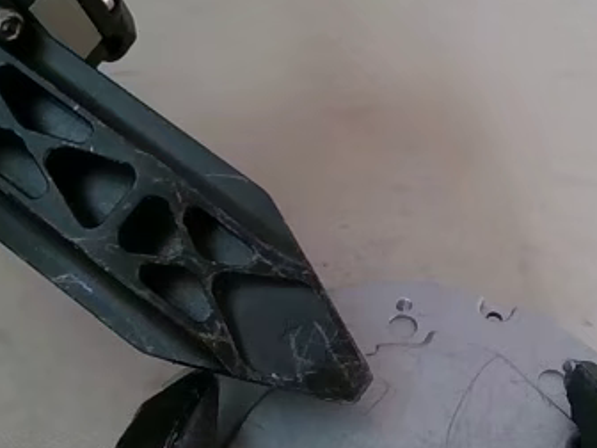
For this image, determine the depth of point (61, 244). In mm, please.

Around 92 mm.

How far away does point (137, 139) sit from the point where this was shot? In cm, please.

Maybe 9.1 cm.

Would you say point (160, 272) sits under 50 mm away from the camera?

no

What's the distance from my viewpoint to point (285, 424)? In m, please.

It's roughly 0.098 m from the lens.

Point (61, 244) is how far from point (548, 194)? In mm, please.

Straight line: 106 mm.

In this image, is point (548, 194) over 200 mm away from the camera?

no

